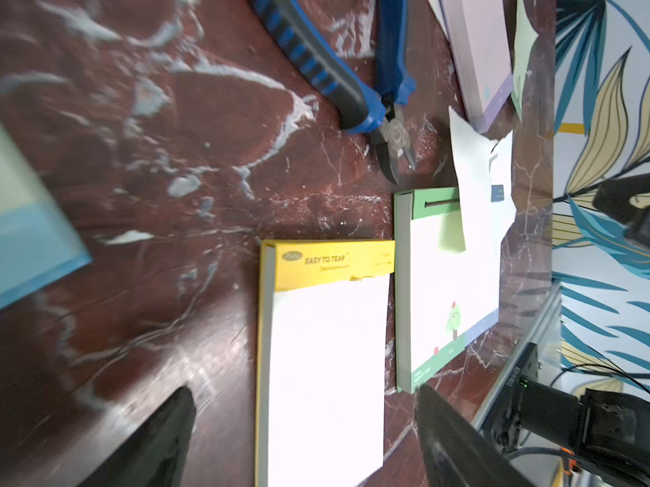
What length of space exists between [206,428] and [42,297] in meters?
0.084

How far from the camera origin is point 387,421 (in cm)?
22.0

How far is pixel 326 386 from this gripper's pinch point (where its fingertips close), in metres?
0.065

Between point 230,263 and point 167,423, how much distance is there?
0.209ft

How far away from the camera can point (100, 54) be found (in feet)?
0.285

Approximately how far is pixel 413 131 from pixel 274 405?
200mm

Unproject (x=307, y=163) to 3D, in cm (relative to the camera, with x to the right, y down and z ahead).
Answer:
(-1.0, -4.1, 15.0)

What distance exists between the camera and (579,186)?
558 millimetres

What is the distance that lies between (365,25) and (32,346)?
21.9 cm

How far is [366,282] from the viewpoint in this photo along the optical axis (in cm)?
16.9

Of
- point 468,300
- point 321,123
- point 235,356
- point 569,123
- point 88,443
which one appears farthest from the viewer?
point 569,123

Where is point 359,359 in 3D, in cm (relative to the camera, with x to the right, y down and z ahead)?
(2.0, 6.7, 17.1)

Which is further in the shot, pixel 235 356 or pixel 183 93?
pixel 235 356

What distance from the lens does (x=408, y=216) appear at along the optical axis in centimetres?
19.7

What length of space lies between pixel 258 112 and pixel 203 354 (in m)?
0.108

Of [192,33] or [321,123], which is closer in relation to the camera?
[192,33]

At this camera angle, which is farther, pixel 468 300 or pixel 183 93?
pixel 468 300

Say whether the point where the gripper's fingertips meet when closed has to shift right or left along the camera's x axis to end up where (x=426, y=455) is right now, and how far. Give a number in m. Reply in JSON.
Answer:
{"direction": "right", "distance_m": 0.040}

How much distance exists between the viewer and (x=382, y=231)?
0.653ft

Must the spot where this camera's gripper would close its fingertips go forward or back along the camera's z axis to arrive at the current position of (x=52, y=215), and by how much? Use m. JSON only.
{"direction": "back", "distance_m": 0.023}

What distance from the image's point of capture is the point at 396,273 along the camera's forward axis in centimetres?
20.9

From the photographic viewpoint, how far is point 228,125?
11.9 centimetres

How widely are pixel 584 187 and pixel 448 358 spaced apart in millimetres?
520

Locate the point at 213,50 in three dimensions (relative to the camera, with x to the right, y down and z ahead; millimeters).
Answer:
(-48, -77, 112)

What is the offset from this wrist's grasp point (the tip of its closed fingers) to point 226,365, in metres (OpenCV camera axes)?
(-0.039, 0.004, 0.031)

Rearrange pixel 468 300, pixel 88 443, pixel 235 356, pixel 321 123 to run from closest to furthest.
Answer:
1. pixel 88 443
2. pixel 235 356
3. pixel 321 123
4. pixel 468 300

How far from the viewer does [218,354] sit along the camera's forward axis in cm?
12.3
